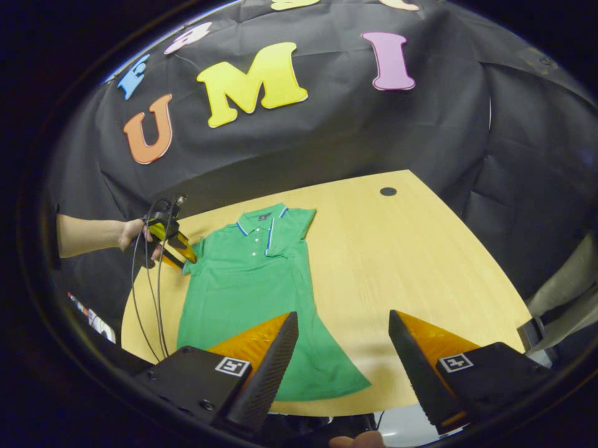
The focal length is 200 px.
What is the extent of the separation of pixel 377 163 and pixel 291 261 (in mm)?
512

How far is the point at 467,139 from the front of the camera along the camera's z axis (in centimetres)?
49.6

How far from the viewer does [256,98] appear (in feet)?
1.736

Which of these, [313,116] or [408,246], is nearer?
[408,246]

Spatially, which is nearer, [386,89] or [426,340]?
[426,340]

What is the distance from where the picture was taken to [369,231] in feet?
1.518

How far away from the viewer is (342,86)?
1.591ft

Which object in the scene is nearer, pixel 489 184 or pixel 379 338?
pixel 379 338

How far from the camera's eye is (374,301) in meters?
0.311

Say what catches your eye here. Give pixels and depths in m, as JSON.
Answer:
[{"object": "shirt", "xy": [247, 298], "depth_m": 0.393}, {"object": "wooden table", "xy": [421, 267], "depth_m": 0.331}]

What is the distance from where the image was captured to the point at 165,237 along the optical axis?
17.54 inches

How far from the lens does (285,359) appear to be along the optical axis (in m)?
0.102

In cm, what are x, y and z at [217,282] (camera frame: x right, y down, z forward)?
(-20.9, 15.9, 45.4)

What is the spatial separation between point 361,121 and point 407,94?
0.677 ft

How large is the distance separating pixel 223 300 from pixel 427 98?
911mm

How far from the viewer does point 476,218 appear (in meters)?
0.642

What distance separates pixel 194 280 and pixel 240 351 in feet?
1.592

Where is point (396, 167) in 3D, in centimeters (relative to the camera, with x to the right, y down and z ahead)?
(36.0, -24.9, 66.8)
